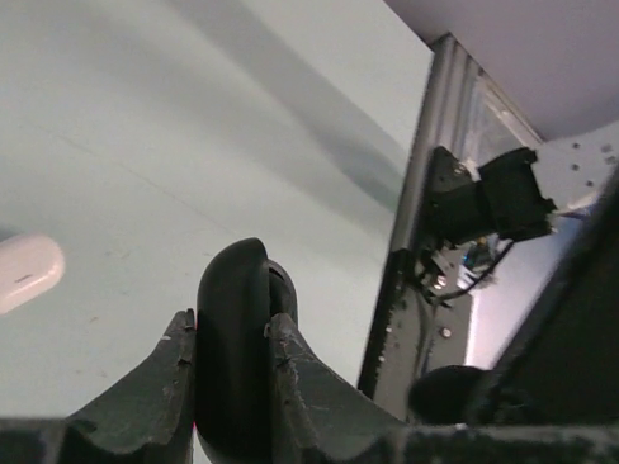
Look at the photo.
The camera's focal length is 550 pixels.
Q1. Work out how far the surface at (426,22) is from the camera's viewpoint.
A1. Approximately 31.8 in

Q2. Report the depth value at the surface at (272,378).
A2. Approximately 4.9 in

Q3. Where along the depth axis is the surface at (360,242), counting from the camera?
A3. Approximately 22.2 in

Q4. how far the surface at (51,212) from the surface at (396,298)
A4. Approximately 13.6 in

Q5. From where this photo was taken, how far away is the surface at (461,204)?
A5. Approximately 24.1 in

